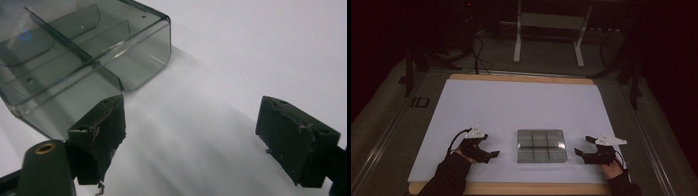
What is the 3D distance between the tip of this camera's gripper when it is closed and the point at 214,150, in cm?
4.0

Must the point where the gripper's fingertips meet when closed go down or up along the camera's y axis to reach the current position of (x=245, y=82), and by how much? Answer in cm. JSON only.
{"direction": "up", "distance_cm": 2.1}

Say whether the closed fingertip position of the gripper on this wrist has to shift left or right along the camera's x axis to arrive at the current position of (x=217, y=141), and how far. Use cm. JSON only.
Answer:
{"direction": "right", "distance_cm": 2.4}

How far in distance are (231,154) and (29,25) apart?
11.38 inches

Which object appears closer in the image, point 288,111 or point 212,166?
point 288,111

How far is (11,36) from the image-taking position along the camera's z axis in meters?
0.219

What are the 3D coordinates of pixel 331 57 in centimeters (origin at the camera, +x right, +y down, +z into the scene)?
(16.7, -4.2, 18.6)

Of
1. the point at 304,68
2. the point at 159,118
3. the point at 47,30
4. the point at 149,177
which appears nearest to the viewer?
the point at 149,177

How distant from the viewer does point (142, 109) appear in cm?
14.9

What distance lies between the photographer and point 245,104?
15.1 cm

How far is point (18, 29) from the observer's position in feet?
0.755

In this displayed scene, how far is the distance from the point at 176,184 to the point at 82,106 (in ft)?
0.311

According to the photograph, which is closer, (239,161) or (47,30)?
(239,161)

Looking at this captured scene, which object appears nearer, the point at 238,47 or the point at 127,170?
the point at 127,170

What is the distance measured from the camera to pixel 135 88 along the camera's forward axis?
16.3cm

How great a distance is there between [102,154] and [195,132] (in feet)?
0.262

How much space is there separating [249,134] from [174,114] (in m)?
0.059

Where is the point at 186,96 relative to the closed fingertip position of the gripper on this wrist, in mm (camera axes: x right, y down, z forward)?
(3, -7, 45)

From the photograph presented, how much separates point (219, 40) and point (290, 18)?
4.36 inches

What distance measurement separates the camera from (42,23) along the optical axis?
8.31 inches

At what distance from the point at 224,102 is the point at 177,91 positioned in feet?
0.137

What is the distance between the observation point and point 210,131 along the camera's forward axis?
0.448ft

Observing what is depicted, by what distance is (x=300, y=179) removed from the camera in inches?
2.67

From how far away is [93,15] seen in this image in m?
0.235

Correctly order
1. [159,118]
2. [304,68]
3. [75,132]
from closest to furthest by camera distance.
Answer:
1. [75,132]
2. [159,118]
3. [304,68]

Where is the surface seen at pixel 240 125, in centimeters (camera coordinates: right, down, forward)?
(5.2, 2.2, 13.9)

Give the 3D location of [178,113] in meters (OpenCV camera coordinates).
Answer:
(0.005, 0.013, 0.147)
